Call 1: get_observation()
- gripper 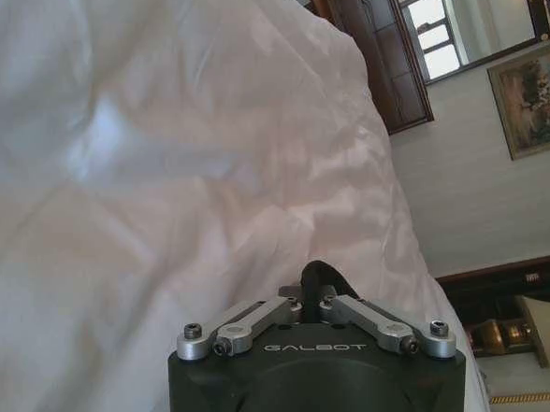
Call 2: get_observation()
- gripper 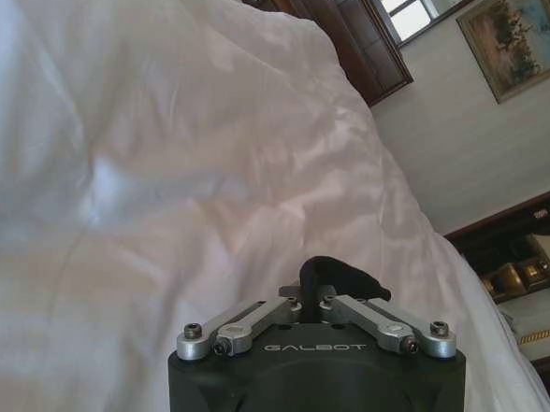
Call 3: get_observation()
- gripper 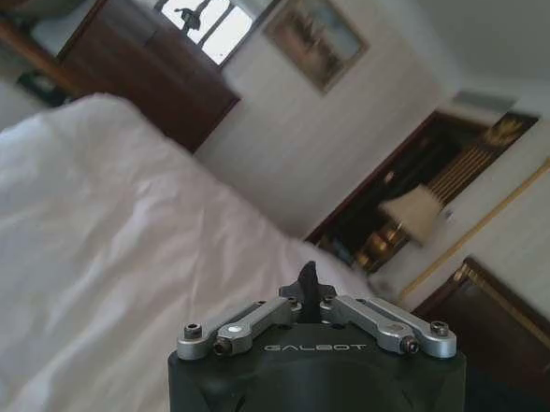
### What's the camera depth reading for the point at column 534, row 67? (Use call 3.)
Roughly 258.9 cm from the viewpoint.

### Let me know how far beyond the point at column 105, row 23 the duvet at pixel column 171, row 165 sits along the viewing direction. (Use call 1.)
It's 6.1 cm deeper.

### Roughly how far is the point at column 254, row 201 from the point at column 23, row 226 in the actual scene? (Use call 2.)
Around 21.4 cm, point to point.

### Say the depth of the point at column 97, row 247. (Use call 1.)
It's roughly 16.4 cm from the lens.

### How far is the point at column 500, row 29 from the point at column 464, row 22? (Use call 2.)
Roughly 27.3 cm.

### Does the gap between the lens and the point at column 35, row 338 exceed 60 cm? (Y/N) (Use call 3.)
N

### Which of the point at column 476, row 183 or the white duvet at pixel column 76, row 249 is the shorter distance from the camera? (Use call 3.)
That's the white duvet at pixel column 76, row 249.

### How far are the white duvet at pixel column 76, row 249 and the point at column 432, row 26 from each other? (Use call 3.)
352.9 cm

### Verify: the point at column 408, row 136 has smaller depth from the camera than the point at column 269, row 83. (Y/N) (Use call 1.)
N

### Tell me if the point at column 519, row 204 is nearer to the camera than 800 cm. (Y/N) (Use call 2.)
Y

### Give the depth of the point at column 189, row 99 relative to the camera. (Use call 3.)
Roughly 281.6 cm from the viewpoint.

